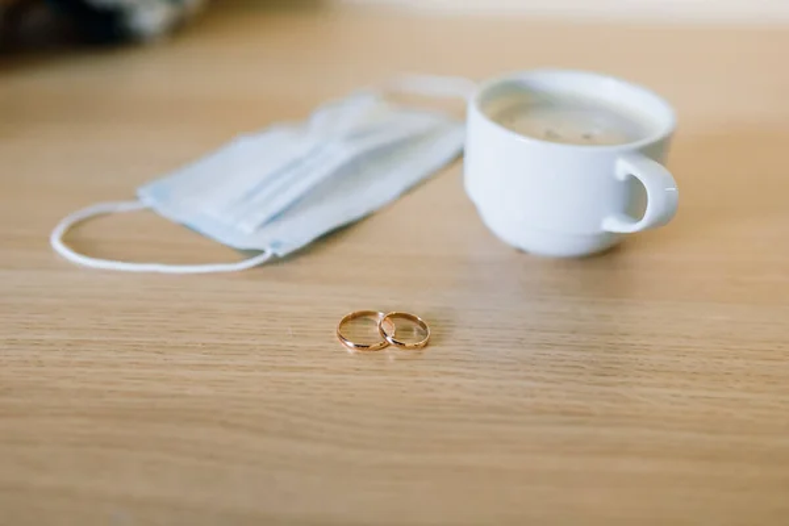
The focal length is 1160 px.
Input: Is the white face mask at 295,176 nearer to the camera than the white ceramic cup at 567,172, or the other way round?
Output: Pretty sure it's the white ceramic cup.
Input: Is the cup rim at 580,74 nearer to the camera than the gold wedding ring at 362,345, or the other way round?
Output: Pretty sure it's the gold wedding ring.
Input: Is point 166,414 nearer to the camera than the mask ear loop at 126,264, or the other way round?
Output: Pretty sure it's point 166,414.
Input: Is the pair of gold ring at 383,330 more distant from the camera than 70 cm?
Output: No
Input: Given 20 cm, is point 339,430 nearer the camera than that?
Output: No
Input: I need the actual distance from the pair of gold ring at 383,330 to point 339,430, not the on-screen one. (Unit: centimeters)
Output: approx 5.4 cm
